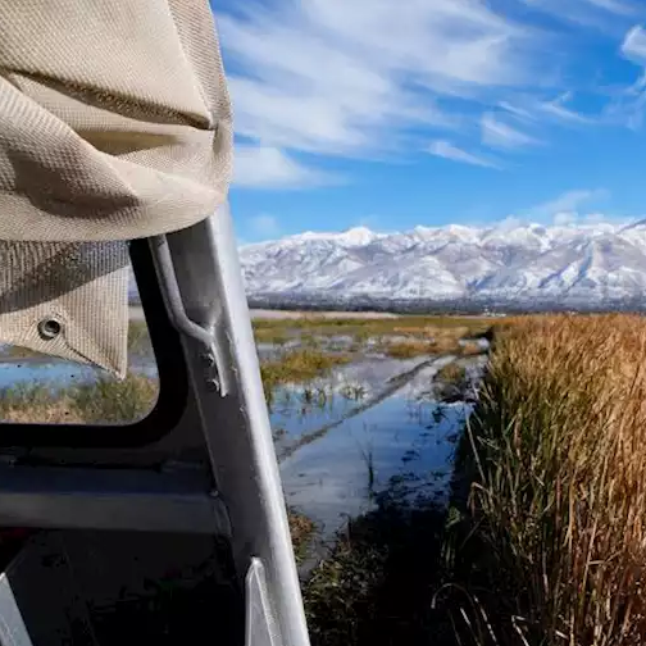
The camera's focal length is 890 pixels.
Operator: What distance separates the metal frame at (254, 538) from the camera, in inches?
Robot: 38.0
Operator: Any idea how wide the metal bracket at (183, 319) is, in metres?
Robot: 0.045
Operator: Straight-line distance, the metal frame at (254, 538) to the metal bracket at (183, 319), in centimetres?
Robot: 25.1
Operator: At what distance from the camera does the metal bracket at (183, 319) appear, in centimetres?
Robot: 86.5
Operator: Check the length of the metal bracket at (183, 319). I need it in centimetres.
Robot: 16.9
